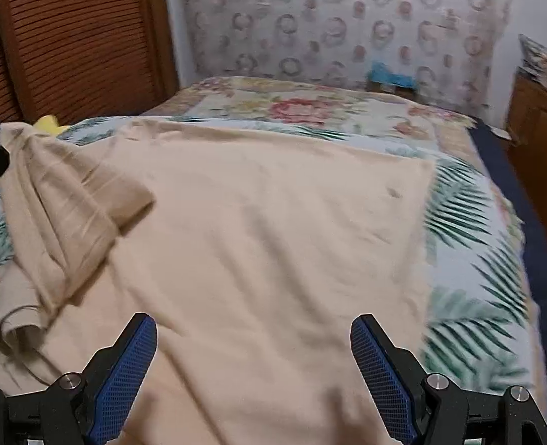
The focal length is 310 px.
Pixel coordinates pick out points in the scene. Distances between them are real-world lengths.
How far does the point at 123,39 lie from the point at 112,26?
3.53 inches

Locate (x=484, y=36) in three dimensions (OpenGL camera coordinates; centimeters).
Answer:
(139.6, 122.7, -142.4)

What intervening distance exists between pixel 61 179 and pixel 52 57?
0.970 meters

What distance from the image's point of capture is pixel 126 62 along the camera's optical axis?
1.086 metres

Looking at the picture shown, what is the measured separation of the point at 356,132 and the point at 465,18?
1.399m

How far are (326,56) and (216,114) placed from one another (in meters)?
1.170

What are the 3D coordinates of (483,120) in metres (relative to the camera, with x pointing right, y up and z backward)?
(1.511, 0.742, -1.789)

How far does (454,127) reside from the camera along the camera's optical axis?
117.6 cm

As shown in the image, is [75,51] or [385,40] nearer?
[75,51]

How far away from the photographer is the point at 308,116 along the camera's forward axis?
120.1cm

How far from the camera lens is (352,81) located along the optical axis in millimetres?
1984

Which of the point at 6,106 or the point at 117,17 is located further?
the point at 117,17

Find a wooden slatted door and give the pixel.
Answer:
[44, 8]

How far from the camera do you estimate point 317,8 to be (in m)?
1.717

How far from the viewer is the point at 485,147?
1063mm

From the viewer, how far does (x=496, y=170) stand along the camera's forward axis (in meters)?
0.935

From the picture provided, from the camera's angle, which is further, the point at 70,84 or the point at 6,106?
the point at 70,84

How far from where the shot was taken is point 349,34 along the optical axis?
177.5 cm
